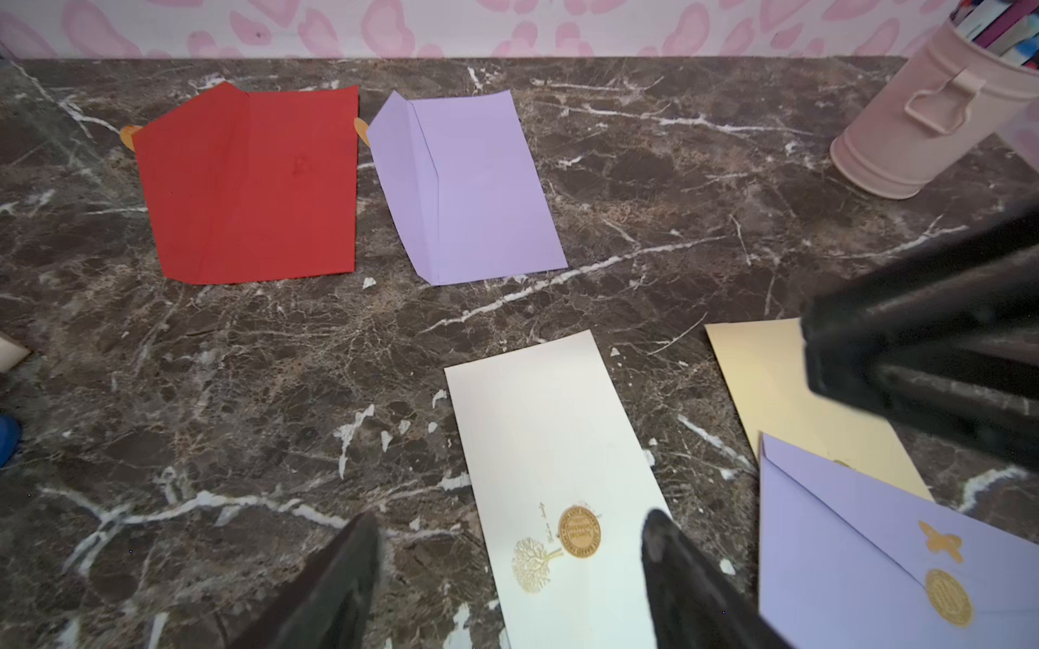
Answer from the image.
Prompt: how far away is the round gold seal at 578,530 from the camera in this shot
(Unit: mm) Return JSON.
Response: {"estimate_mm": 211}

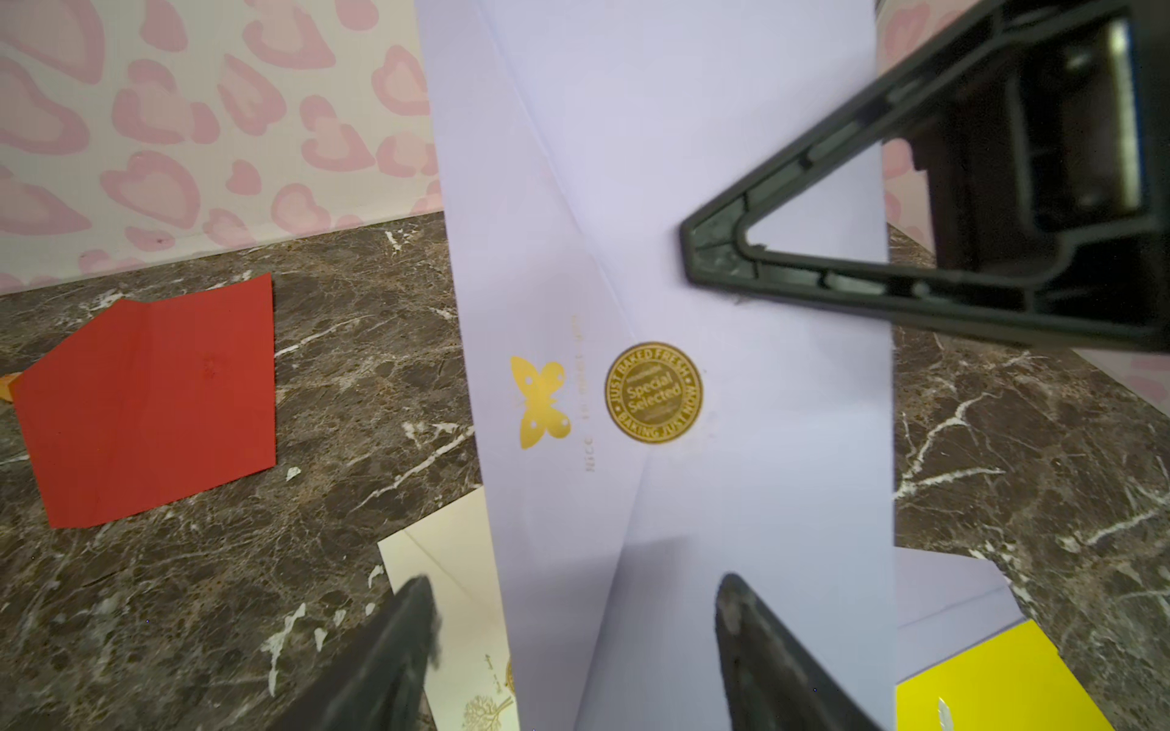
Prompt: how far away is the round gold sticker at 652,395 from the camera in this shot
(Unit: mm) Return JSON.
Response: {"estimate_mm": 102}

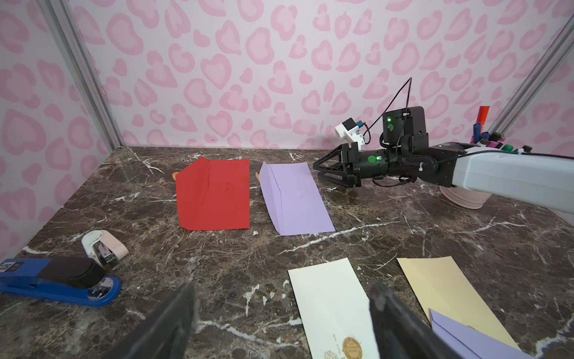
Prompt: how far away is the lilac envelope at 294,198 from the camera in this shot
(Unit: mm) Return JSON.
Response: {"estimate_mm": 448}

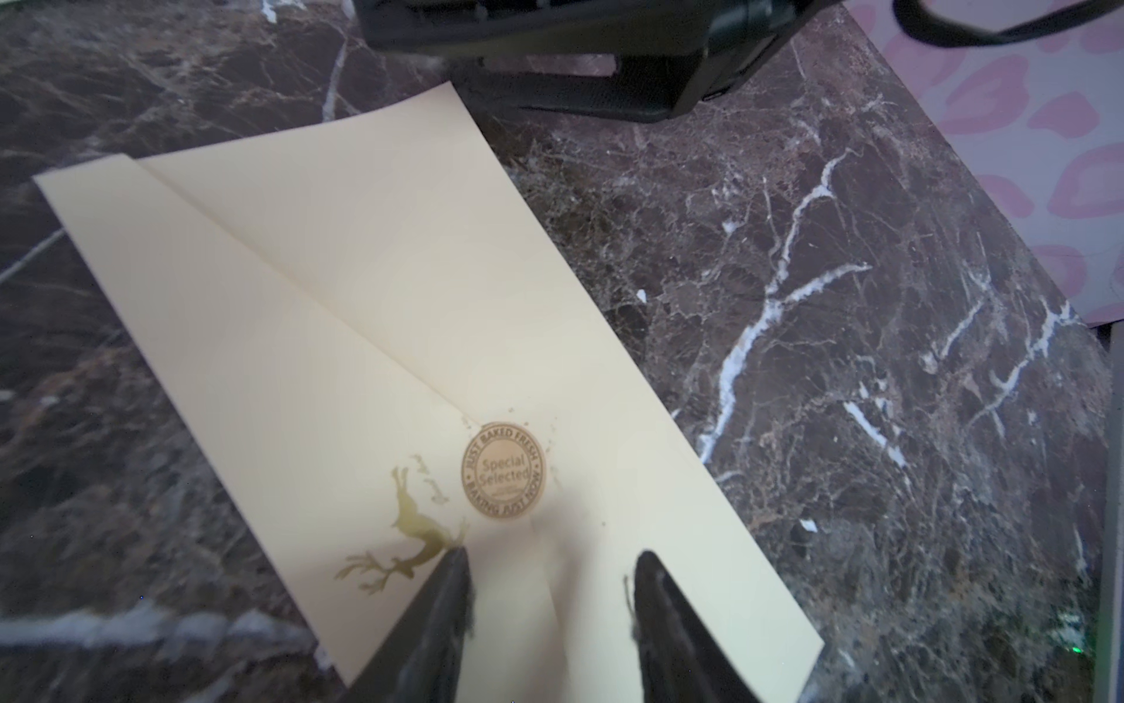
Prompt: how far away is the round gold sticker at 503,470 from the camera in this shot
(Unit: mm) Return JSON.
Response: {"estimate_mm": 96}

